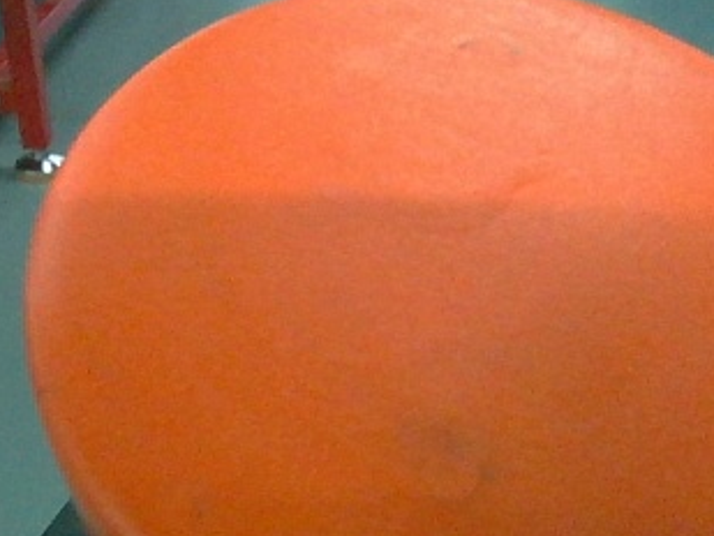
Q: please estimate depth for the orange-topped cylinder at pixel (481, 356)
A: That's 6.5 cm.
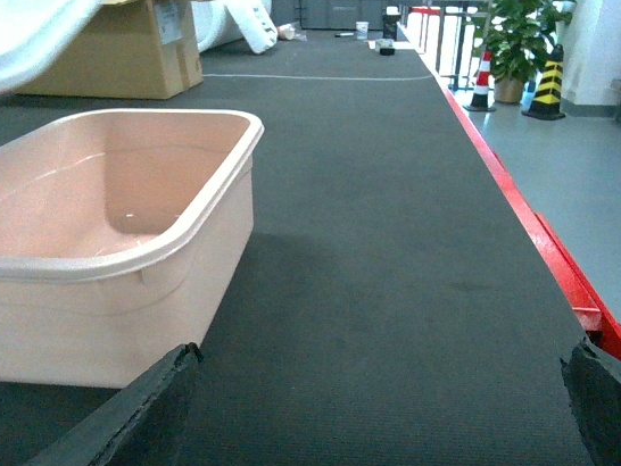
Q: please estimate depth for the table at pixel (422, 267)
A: That's 52.2 cm.
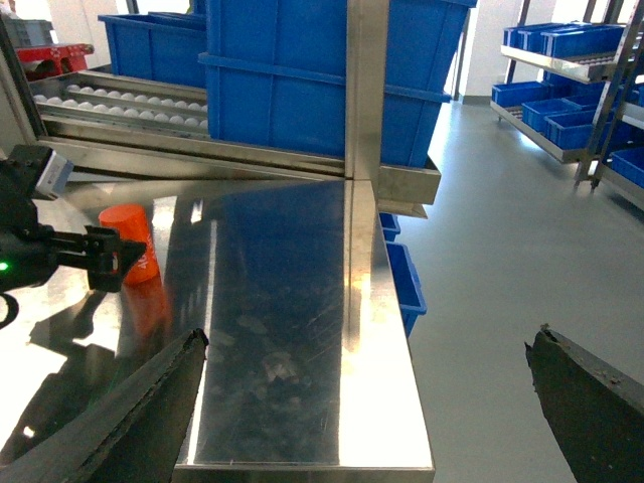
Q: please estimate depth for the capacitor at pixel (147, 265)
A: That's 46.7 cm.
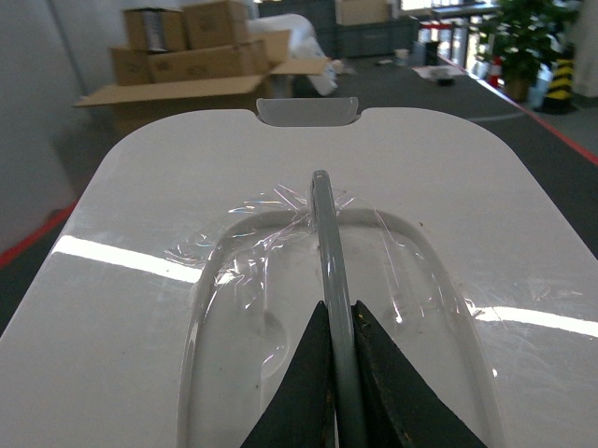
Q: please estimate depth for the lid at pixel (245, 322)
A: That's 13.1 cm.
